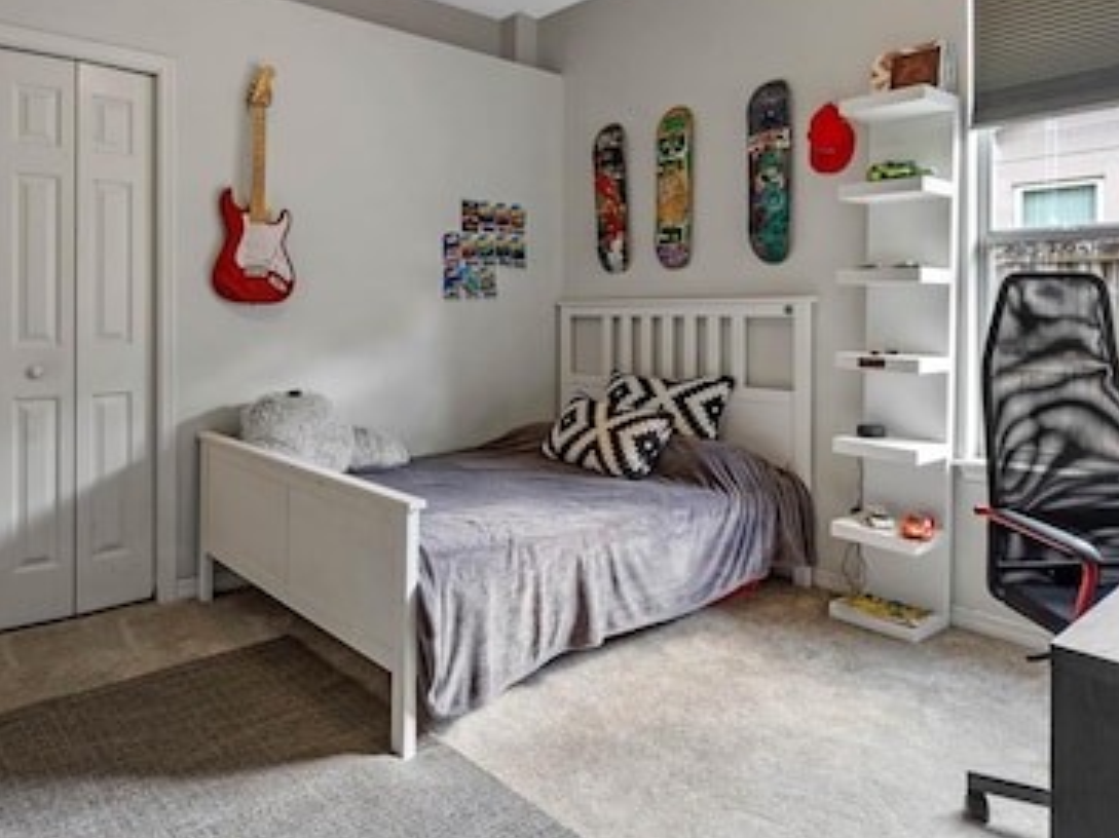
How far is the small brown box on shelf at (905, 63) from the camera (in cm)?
290.7
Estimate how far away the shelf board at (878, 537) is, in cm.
277.0
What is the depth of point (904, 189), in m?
2.838
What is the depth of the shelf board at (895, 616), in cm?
280.1
